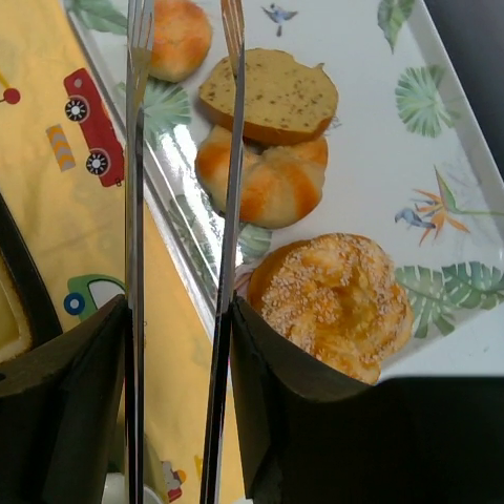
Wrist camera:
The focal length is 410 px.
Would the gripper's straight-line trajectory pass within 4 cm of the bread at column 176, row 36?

yes

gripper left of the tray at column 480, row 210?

yes

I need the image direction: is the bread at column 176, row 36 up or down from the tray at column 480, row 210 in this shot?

up

